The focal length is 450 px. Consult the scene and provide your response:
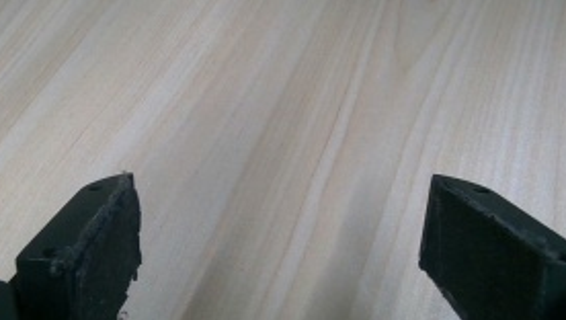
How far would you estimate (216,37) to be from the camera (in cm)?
17.6

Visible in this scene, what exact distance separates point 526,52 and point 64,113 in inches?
6.86

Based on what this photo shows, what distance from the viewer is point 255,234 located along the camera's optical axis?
138 millimetres

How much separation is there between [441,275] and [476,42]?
0.117 metres

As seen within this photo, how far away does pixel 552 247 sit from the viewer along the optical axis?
7.3 centimetres

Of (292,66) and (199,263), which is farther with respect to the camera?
(292,66)

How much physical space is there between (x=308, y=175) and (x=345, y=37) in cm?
6.3

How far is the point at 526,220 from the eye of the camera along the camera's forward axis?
0.081m

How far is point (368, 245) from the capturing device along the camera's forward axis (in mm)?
138

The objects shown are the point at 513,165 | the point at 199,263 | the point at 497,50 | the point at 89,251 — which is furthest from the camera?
the point at 497,50

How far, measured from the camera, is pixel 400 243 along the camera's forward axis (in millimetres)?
139

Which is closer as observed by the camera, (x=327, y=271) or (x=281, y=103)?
(x=327, y=271)

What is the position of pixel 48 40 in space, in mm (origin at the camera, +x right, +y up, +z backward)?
(-94, 48, -172)

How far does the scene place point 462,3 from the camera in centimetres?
19.0

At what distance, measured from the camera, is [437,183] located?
0.097 metres

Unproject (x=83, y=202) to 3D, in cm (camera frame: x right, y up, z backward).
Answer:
(-3.6, -0.7, -7.6)

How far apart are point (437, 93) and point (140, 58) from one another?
0.367 feet

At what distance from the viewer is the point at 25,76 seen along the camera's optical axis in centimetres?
16.3

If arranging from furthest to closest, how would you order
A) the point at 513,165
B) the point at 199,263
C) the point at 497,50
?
the point at 497,50 > the point at 513,165 > the point at 199,263

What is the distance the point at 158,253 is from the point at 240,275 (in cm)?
2.6

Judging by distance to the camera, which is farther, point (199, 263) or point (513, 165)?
point (513, 165)

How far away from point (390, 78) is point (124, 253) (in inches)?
4.79

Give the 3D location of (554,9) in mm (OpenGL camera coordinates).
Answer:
(108, 60, -191)
